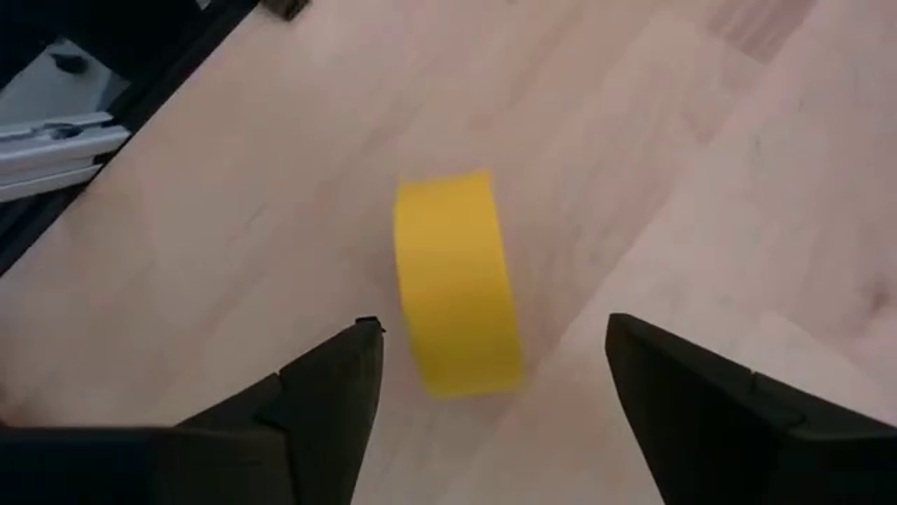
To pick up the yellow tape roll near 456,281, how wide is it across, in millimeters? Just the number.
24

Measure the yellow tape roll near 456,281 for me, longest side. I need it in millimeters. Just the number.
56

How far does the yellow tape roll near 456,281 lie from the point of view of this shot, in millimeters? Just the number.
101

